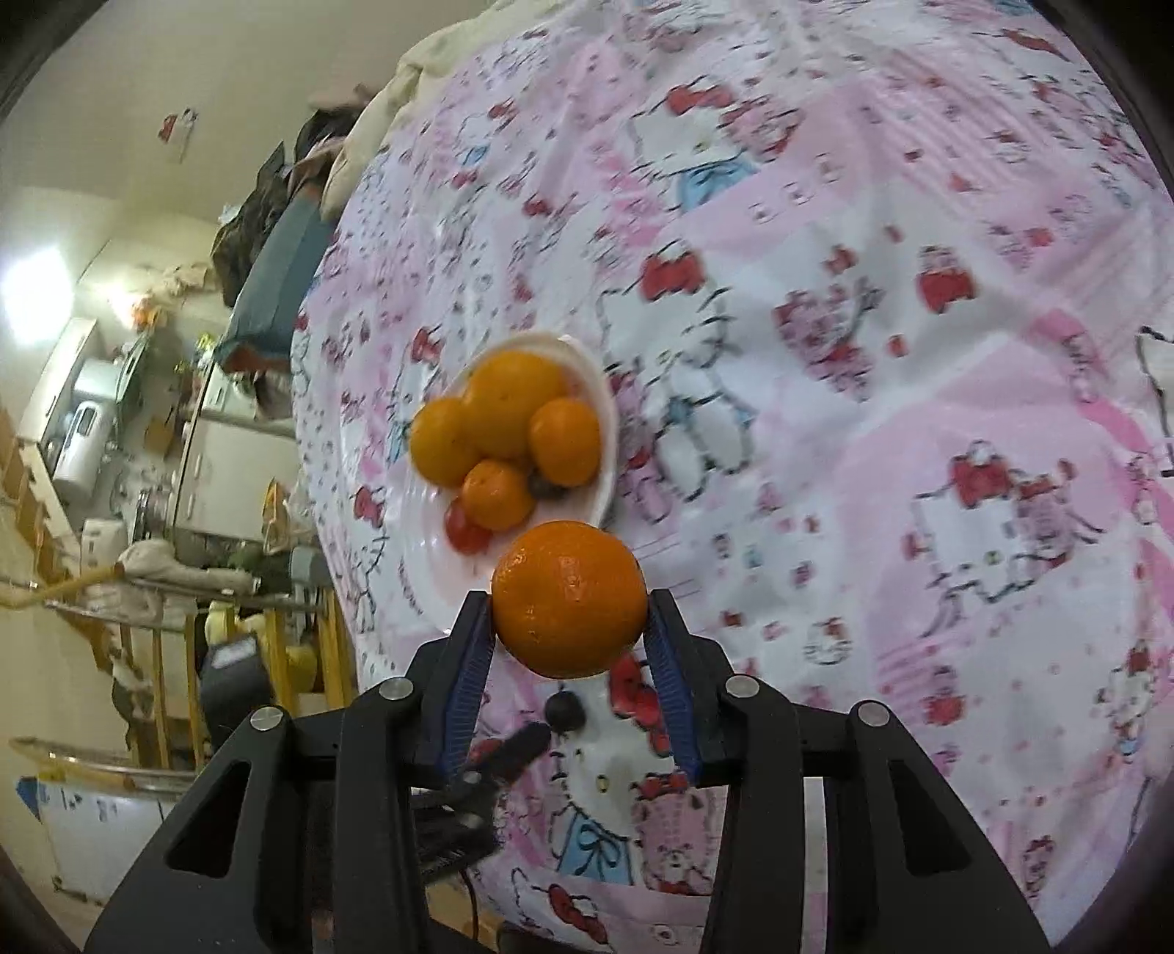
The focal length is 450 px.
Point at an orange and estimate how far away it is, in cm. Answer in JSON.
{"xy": [569, 588], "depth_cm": 10.9}
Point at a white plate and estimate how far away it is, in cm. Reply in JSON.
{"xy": [442, 574], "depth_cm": 30.4}
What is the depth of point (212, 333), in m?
2.170
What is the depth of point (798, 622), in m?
0.147
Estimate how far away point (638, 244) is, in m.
0.235
